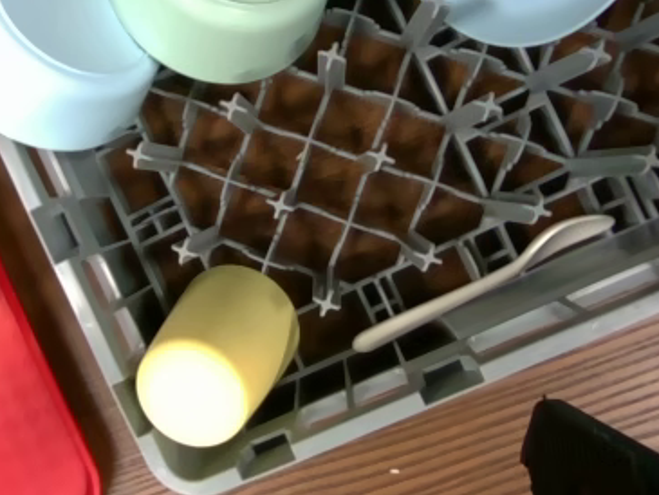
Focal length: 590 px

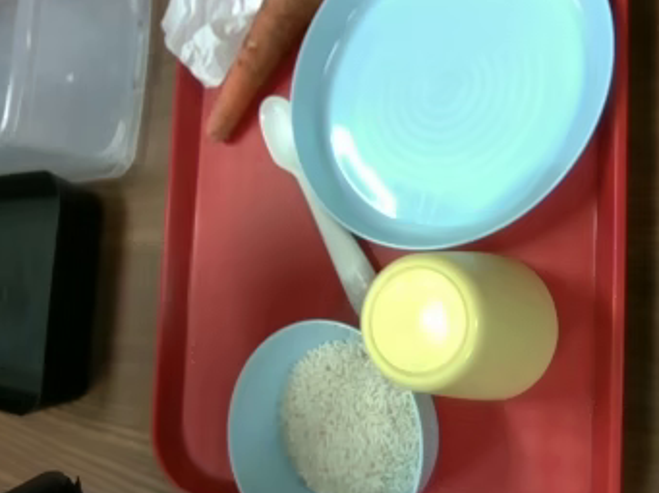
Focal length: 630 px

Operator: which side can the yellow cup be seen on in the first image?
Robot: left
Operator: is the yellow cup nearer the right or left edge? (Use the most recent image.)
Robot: right
